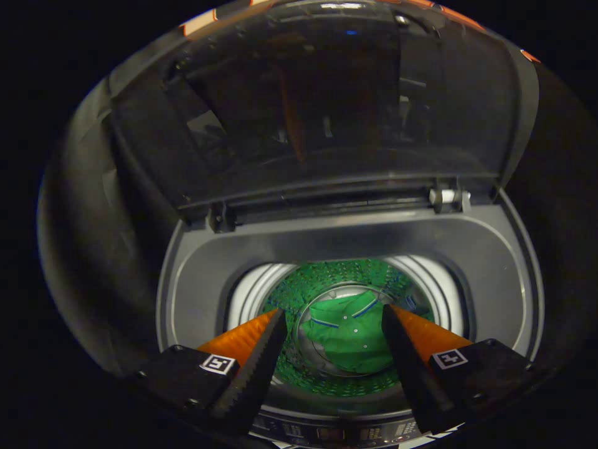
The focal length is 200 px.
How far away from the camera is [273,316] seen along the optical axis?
139mm

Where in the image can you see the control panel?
(339,431)

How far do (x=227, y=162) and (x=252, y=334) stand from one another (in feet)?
0.643

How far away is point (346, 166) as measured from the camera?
19.4 cm

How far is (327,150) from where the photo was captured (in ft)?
0.606

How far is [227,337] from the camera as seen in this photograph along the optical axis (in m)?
0.102

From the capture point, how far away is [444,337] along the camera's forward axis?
2.97 inches

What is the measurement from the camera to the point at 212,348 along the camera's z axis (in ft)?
0.287

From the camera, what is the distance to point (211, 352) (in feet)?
0.272

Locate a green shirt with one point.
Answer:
(349, 340)

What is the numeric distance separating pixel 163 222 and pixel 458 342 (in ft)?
2.505

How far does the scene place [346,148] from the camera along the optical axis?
0.590 feet

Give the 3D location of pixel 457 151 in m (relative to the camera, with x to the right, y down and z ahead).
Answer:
(0.166, -0.094, 0.152)

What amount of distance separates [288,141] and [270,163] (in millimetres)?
33

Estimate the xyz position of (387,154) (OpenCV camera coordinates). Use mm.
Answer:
(86, -82, 175)

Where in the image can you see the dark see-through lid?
(327, 105)
